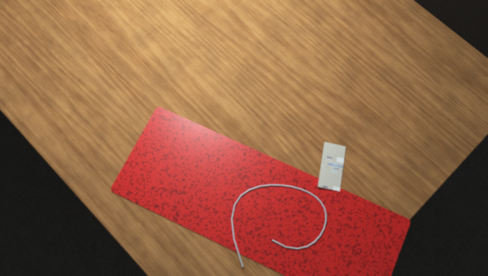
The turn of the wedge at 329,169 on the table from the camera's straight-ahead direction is 13°.
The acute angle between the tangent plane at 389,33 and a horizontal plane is 0°.
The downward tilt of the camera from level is 72°.
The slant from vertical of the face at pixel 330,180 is 82°.
